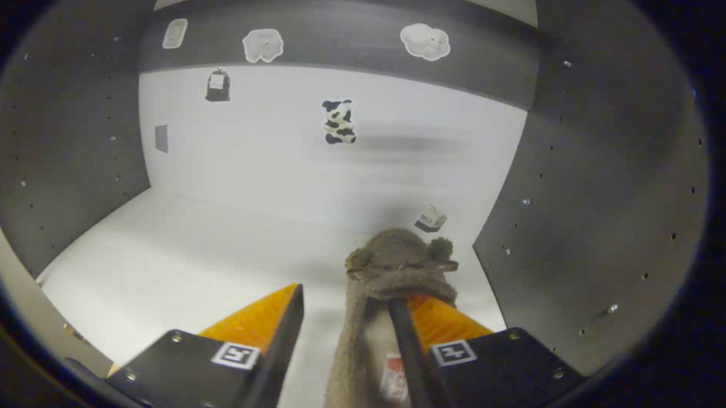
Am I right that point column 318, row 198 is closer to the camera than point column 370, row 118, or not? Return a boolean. False
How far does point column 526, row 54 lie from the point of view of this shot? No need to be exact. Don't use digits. One hundred sixty-seven millimetres
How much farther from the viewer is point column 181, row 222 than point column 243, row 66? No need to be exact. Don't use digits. Sixty millimetres
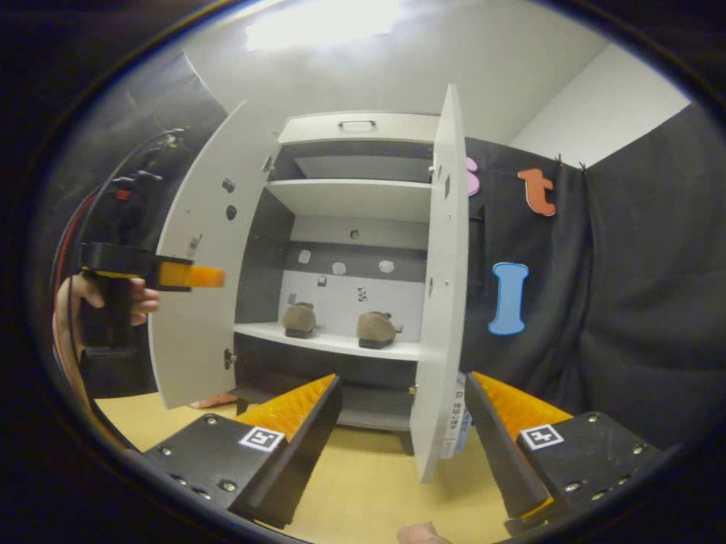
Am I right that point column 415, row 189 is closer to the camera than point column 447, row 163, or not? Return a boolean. False
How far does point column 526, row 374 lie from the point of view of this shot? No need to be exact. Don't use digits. Seven hundred forty-nine millimetres
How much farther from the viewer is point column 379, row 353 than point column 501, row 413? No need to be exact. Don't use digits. Four hundred eleven millimetres
